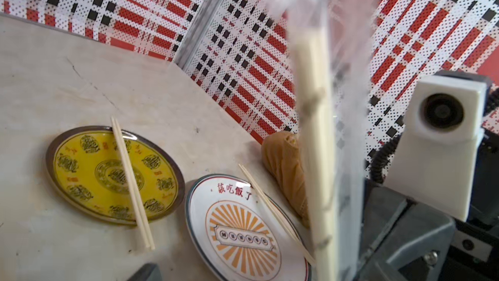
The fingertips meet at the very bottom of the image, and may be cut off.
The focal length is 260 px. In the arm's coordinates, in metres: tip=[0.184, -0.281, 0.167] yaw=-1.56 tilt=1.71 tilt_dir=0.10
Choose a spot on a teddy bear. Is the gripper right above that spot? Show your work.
Teddy bear: at (283, 173)
Going straight down, the gripper lands: below the image
Error right in the image: about 0.122 m
Error up in the image: about 0.402 m
Image right, in the arm's axes = (cos(yaw), sin(yaw)) = (cos(-1.56), sin(-1.56)) = (0.011, -1.000)
Image up, in the arm's axes = (-sin(yaw), cos(yaw)) = (1.000, 0.011)
Move = error right * image right + error up * image up = 0.122 * (0.011, -1.000) + 0.402 * (1.000, 0.011) = (0.403, -0.118) m
Goal = tip + move = (0.184, -0.281) + (0.403, -0.118) = (0.587, -0.399) m
Distance to move = sqrt(0.403^2 + (-0.118)^2) = 0.420 m
Lined up (within 0.02 m)? 0.420 >= 0.02, so no
